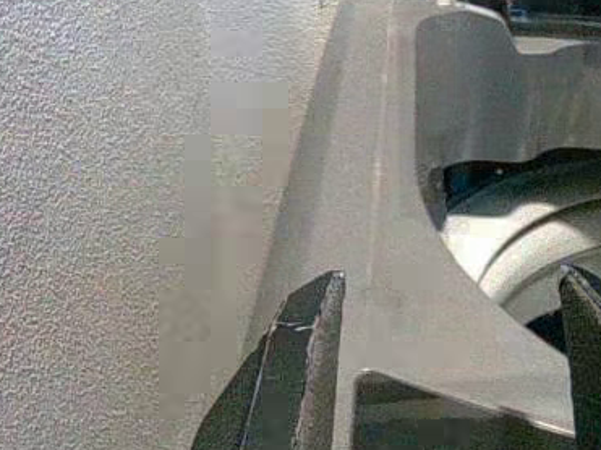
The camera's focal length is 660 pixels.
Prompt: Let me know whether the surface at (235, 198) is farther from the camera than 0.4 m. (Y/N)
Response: Y

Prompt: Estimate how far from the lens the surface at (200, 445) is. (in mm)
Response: It's 76 mm away.

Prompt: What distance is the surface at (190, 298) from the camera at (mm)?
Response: 535 mm from the camera.

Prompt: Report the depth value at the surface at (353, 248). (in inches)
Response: Depth: 7.0 in.

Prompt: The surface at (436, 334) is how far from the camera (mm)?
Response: Approximately 149 mm.

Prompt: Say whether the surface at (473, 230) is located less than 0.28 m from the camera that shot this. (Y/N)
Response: N

